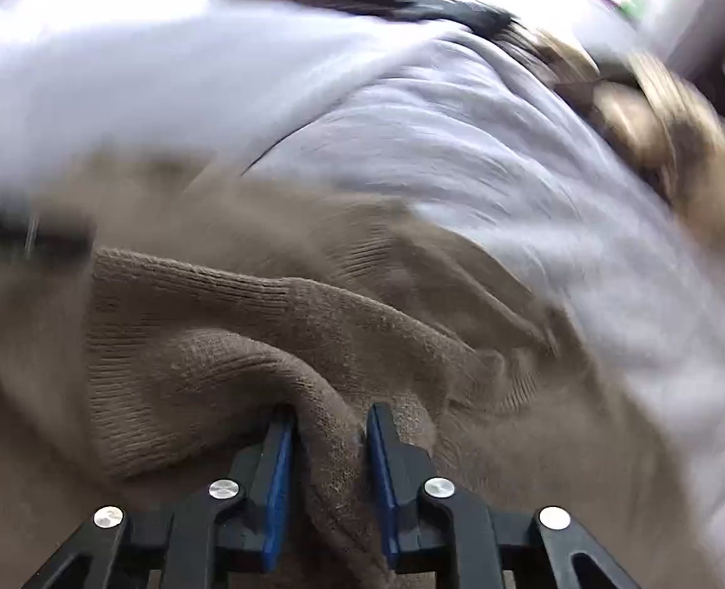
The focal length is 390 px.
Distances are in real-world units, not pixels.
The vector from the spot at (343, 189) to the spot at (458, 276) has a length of 9 cm.
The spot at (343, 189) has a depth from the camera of 23 cm.
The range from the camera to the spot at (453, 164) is 28 cm.
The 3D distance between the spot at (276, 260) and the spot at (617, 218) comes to 31 cm.
